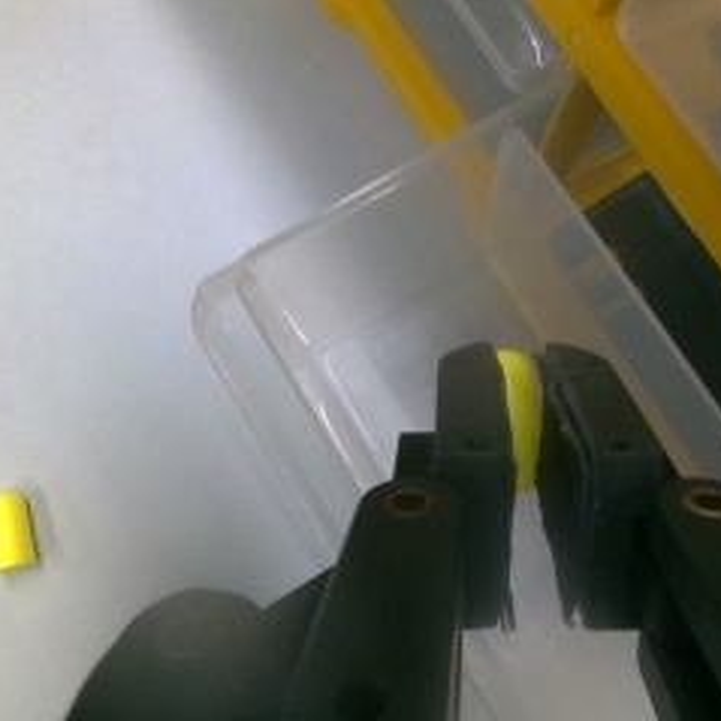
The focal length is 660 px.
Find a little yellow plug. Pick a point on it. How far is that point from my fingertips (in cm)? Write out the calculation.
Where the fingertips would meet: pixel (512, 396), depth ~ 11.2 cm
Little yellow plug: pixel (10, 538), depth ~ 19.9 cm
Ahead = object depth - fingertip depth = 19.9 - 11.2 = 8.7 cm
Right of the fingertips ~ -14.6 cm
Down from the fingertips ~ 4.9 cm
Distance = sqrt(ahead**2 + right**2 + down**2) = sqrt(8.7**2 + (-14.6)**2 + 4.9**2) = 17.7 cm
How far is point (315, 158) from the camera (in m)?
0.245
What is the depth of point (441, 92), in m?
0.226
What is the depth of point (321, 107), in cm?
25.0
